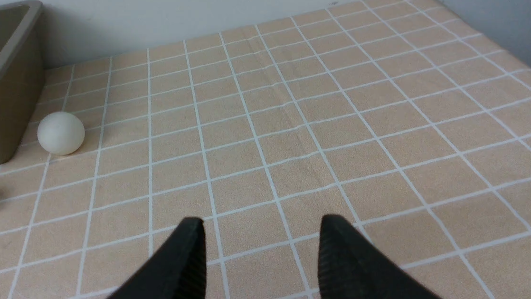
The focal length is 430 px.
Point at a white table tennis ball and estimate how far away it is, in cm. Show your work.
Location: (60, 131)
Opposite edges: (61, 111), (61, 155)
Span in pixels = 155 − 111 = 44 px
Physical span ≈ 4.0 cm
Depth = focal length × physical span ÷ span in pixels = 430 × 4.0 ÷ 44 = 39.1 cm
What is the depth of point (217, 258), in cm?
29.2
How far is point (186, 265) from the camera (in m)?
0.090
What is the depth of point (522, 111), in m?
0.359
